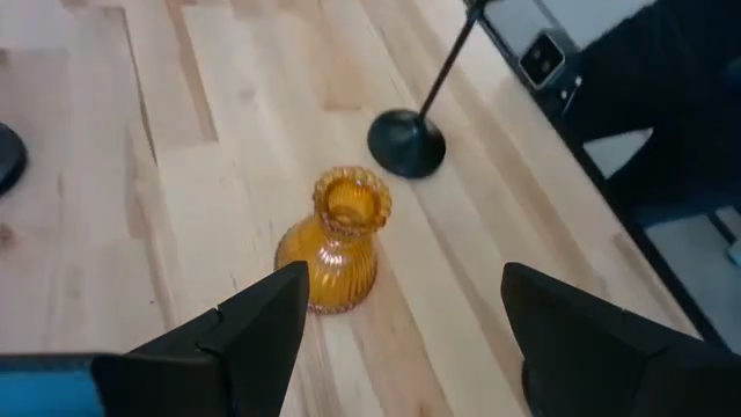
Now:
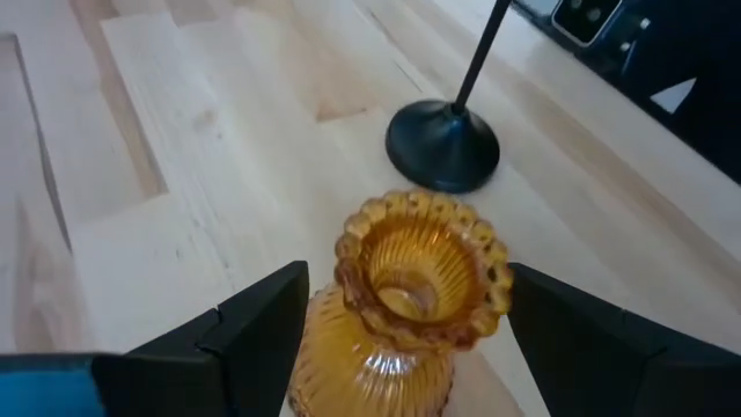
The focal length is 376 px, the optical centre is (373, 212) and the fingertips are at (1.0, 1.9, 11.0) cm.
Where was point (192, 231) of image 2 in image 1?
[231, 169]
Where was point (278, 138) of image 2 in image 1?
[295, 117]
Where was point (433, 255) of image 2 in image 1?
[364, 203]
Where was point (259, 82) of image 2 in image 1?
[288, 73]
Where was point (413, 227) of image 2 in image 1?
[354, 185]
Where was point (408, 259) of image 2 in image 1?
[351, 202]
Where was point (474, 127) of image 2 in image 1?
[428, 137]
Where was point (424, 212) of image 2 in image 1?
[359, 178]
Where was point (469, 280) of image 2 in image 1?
[375, 211]
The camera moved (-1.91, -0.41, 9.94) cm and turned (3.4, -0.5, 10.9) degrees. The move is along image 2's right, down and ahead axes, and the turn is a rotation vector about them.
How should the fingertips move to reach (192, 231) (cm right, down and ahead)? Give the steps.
Match in image 1: (231, 169)
Lens distortion: small
Without the rotation = (231, 169) rotated by (-3.4, 0.5, -10.9) degrees = (232, 219)
Disparity in x = 232 - 192 = 40 px
Pixels from centre = 232 - 373 = -141 px
Depth = (focal length × move right - pixels from centre × move ahead) / disparity = (376 × (-1.91) - (-141) × 9.94) / 40 = (-718.16 - (-1401.54)) / 40 = 683.38 / 40 = 17.1 cm
Right of the camera = (x - centre x) × depth / focal length = (192 - 373) × 17.1 / 376 = -8.2 cm
Down from the camera = (y - centre y) × depth / focal length = (231 - 212) × 17.1 / 376 = 0.9 cm
Offset = (right, down, depth) - fingertips = (-8.2, 0.9, 17.1) - (1.0, 1.9, 11.0) = (-9.2, -1.0, 6.1) cm
Between the fingers? no
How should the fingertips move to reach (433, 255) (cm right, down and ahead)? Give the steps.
Match in image 1: (364, 203)
Lens distortion: small
Without the rotation = (364, 203) rotated by (-3.4, 0.5, -10.9) degrees = (368, 227)
Disparity in x = 368 - 433 = -65 px
Pixels from centre = 368 - 373 = -5 px
Depth = (focal length × move right - pixels from centre × move ahead) / disparity = (376 × (-1.91) - (-5) × 9.94) / (-65) = (-718.16 - (-49.7)) / (-65) = -668.46 / (-65) = 10.3 cm
Right of the camera = (x - centre x) × depth / focal length = (433 - 373) × 10.3 / 376 = 1.6 cm
Down from the camera = (y - centre y) × depth / focal length = (255 - 212) × 10.3 / 376 = 1.2 cm
Offset = (right, down, depth) - fingertips = (1.6, 1.2, 10.3) - (1.0, 1.9, 11.0) = (0.6, -0.7, -0.7) cm
Between the fingers? yes
